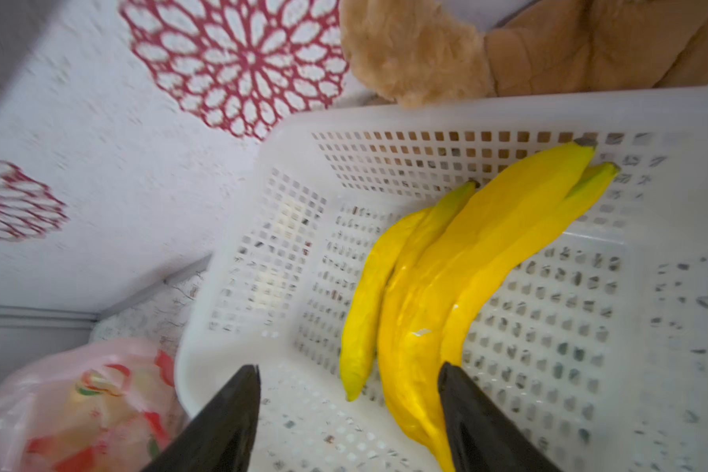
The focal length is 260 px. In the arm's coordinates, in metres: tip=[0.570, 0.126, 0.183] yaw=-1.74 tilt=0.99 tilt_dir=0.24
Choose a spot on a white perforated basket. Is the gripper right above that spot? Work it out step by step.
White perforated basket: at (599, 345)
Spot straight below the gripper: (452, 367)
Gap right in the image: about 0.099 m
Gap up in the image: about 0.015 m
Image right, in the arm's axes = (cos(yaw), sin(yaw)) = (cos(-1.74), sin(-1.74)) = (-0.168, -0.986)
Image up, in the arm's axes = (-sin(yaw), cos(yaw)) = (0.986, -0.168)
Move = gap right * image right + gap up * image up = 0.099 * (-0.168, -0.986) + 0.015 * (0.986, -0.168) = (-0.002, -0.100) m
Goal = tip + move = (0.570, 0.126) + (-0.002, -0.100) = (0.568, 0.026) m
Distance to move = sqrt((-0.002)^2 + (-0.100)^2) = 0.100 m
Lined up (within 0.02 m)? 0.100 >= 0.02, so no
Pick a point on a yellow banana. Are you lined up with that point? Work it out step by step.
Yellow banana: at (360, 329)
Spot straight below the gripper: (452, 367)
Gap right in the image: about -0.069 m
Gap up in the image: about 0.028 m
Image right, in the arm's axes = (cos(yaw), sin(yaw)) = (cos(-1.74), sin(-1.74)) = (-0.168, -0.986)
Image up, in the arm's axes = (-sin(yaw), cos(yaw)) = (0.986, -0.168)
Move = gap right * image right + gap up * image up = -0.069 * (-0.168, -0.986) + 0.028 * (0.986, -0.168) = (0.039, 0.063) m
Goal = tip + move = (0.570, 0.126) + (0.039, 0.063) = (0.609, 0.189) m
Distance to move = sqrt(0.039^2 + 0.063^2) = 0.074 m
Lined up (within 0.02 m)? 0.074 >= 0.02, so no
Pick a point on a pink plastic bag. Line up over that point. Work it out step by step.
Pink plastic bag: at (76, 414)
Spot straight below the gripper: (452, 367)
Gap right in the image: about -0.433 m
Gap up in the image: about -0.059 m
Image right, in the arm's axes = (cos(yaw), sin(yaw)) = (cos(-1.74), sin(-1.74)) = (-0.168, -0.986)
Image up, in the arm's axes = (-sin(yaw), cos(yaw)) = (0.986, -0.168)
Move = gap right * image right + gap up * image up = -0.433 * (-0.168, -0.986) + (-0.059) * (0.986, -0.168) = (0.015, 0.437) m
Goal = tip + move = (0.570, 0.126) + (0.015, 0.437) = (0.585, 0.563) m
Distance to move = sqrt(0.015^2 + 0.437^2) = 0.437 m
Lined up before the move (within 0.02 m)? 0.437 >= 0.02, so no
